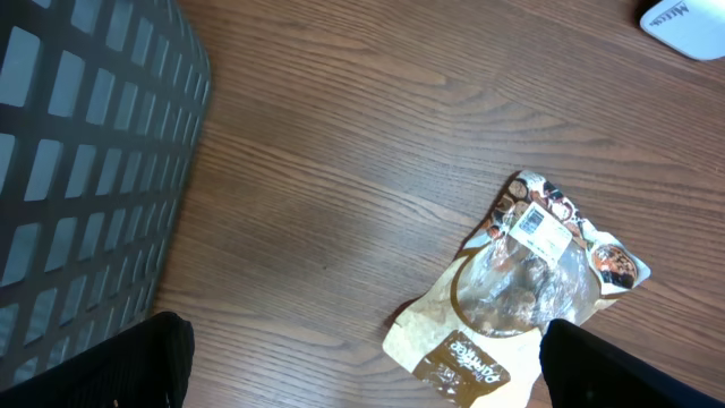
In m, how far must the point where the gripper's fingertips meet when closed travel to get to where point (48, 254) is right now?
0.170

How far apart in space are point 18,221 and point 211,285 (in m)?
0.233

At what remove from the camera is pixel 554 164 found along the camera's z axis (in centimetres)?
37.6

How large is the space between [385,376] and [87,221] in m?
0.304

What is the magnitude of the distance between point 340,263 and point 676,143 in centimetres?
37.1

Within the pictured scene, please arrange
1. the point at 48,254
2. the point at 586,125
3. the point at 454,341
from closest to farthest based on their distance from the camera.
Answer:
the point at 48,254, the point at 454,341, the point at 586,125

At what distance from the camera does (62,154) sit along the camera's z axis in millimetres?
165

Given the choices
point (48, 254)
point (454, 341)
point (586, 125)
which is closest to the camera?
point (48, 254)

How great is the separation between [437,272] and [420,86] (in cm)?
18.8

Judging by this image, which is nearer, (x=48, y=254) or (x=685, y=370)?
(x=48, y=254)

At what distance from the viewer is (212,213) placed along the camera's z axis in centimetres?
36.6

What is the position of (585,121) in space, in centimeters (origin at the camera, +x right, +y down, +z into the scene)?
(22.7, -8.5, 37.5)

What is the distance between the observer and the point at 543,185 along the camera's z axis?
35.7cm

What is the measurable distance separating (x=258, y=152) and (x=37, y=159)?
0.219 metres

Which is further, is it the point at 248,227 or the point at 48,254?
the point at 248,227

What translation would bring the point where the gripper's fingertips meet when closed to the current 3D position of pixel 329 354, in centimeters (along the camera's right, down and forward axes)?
(-3.5, 12.0, 28.3)

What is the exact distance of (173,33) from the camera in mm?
235

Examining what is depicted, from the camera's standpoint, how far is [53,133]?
155 millimetres

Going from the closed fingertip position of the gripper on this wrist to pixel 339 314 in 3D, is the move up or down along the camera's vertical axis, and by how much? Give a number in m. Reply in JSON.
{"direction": "down", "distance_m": 0.078}

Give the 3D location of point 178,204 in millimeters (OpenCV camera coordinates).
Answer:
(-179, -1, 353)

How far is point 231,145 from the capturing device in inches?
14.30

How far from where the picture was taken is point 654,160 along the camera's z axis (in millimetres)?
380

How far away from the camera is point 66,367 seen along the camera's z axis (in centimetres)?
6.4

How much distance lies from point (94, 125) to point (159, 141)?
0.084 meters

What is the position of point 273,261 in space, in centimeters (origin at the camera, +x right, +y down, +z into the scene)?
(-9.1, 5.7, 37.1)

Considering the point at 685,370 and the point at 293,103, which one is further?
the point at 685,370

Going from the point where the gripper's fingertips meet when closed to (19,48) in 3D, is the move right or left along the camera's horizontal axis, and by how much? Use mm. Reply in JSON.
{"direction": "left", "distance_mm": 119}
